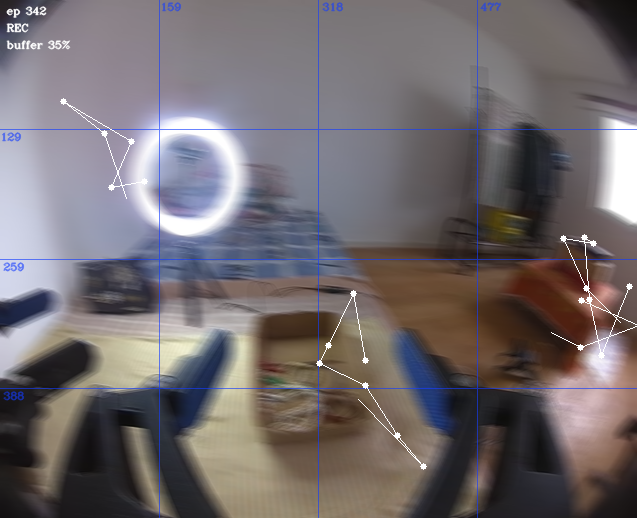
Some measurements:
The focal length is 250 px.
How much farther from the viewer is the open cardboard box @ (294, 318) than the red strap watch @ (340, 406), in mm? Close to 143 millimeters.
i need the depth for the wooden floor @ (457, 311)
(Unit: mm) Depth: 1185 millimeters.
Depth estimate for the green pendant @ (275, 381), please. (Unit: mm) It's 396 millimeters away.
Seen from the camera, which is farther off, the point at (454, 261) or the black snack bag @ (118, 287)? The point at (454, 261) sits farther back.
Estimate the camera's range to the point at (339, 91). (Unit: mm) Approximately 1410 millimeters.
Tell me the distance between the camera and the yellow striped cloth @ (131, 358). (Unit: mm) Somewhere near 388 millimeters.
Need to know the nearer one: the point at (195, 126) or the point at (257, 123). The point at (195, 126) is nearer the lens.
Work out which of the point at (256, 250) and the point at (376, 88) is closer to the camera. Looks like the point at (256, 250).
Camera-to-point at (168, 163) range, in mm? Maybe 1259 millimeters.
